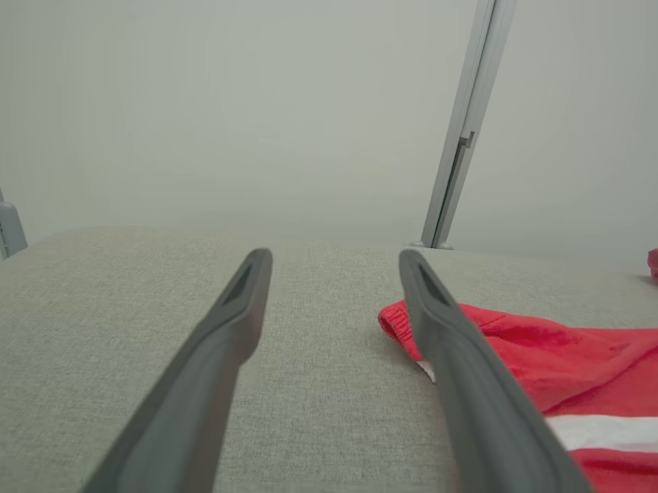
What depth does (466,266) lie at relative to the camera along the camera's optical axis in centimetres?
44.1

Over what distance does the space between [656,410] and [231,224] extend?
30.11 inches

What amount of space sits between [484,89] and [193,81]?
58.4 cm

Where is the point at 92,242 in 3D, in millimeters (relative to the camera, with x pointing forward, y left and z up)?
(434, 301, 6)

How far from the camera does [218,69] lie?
65.3 cm

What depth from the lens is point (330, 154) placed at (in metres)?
0.717

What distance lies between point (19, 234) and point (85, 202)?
9.63 inches

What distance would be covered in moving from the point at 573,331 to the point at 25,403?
1.380ft

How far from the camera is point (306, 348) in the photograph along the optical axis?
10.97 inches

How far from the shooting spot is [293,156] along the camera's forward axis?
724 millimetres

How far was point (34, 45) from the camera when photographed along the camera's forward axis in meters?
0.646

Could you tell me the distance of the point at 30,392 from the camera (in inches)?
8.96

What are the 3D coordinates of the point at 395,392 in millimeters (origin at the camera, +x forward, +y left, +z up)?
(247, -49, -107)

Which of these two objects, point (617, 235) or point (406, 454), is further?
point (617, 235)

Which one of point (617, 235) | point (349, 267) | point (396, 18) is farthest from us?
point (617, 235)

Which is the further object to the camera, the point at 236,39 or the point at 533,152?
the point at 533,152

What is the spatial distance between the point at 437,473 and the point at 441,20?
69.8 cm

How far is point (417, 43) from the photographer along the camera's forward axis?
613mm

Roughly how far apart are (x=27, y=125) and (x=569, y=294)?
3.459 ft

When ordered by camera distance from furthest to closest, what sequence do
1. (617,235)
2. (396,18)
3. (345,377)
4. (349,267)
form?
1. (617,235)
2. (396,18)
3. (349,267)
4. (345,377)

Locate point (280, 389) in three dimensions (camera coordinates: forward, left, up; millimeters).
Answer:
(243, 34, -102)

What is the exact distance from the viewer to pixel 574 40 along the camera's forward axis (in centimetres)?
59.7

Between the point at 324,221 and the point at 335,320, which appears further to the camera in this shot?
the point at 324,221
